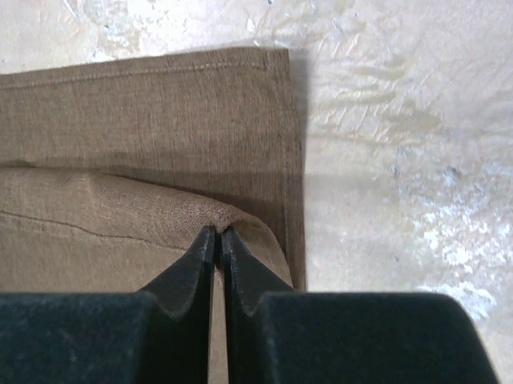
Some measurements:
what's the forward distance to the cloth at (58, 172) from the fingertips along the gripper's pointing direction
Answer in mm. A rough figure will do. Return JSON.
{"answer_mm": 82}
right shift needed to reach the cloth? Return JSON.
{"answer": false}
